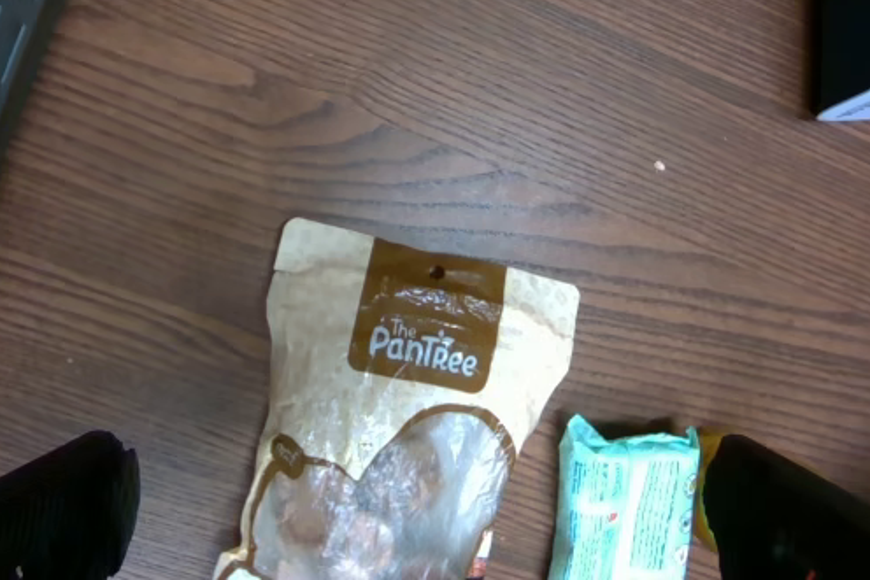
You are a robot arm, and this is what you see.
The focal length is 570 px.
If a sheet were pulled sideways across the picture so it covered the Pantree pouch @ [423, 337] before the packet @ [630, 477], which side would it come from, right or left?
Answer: Left
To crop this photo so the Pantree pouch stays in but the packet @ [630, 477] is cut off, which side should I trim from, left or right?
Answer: Right
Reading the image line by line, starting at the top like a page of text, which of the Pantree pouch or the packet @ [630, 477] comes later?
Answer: The packet
